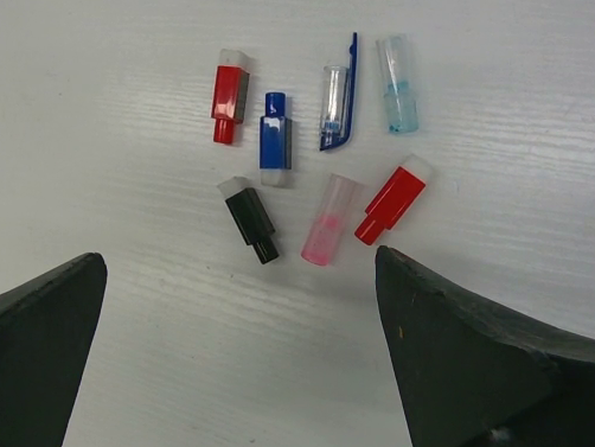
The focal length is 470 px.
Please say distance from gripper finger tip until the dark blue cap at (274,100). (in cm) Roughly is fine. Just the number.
8
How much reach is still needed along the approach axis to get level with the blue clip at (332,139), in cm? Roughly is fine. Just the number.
6
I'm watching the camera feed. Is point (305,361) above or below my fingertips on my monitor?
below
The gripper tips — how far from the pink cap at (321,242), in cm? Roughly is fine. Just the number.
6
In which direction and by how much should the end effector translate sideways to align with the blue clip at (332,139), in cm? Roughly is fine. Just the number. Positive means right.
+4
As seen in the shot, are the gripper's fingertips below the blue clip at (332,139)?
yes
